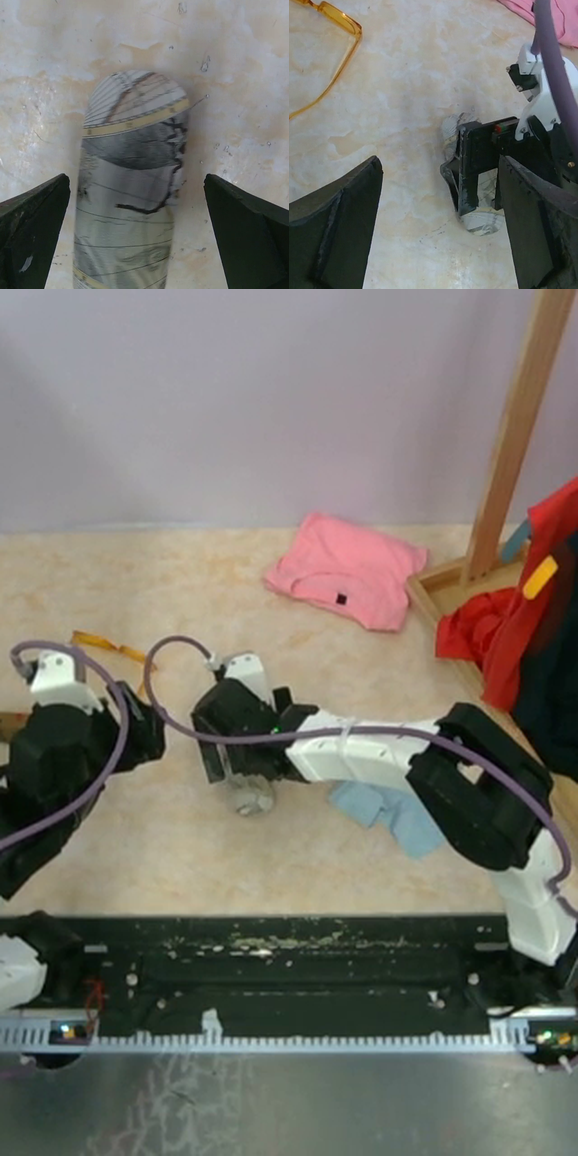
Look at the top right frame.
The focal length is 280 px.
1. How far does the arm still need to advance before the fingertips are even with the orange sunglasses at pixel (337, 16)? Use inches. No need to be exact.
10in
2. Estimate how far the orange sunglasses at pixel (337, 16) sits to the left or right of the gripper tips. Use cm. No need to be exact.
Left: 14cm
